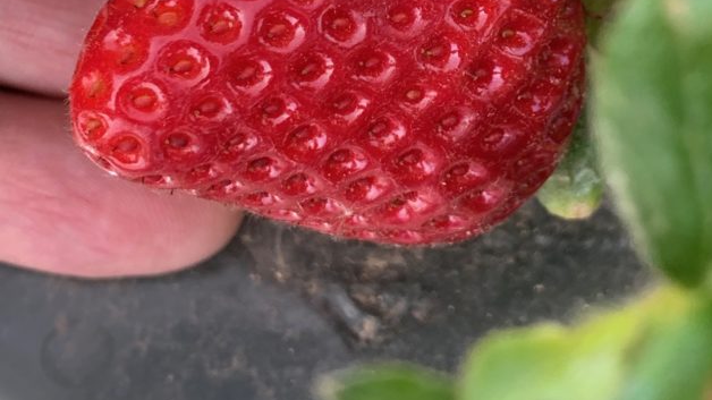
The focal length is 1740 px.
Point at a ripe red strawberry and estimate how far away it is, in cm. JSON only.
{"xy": [346, 59], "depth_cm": 17.4}
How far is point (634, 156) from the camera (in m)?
0.116
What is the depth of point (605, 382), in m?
0.110
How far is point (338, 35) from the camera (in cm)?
17.3
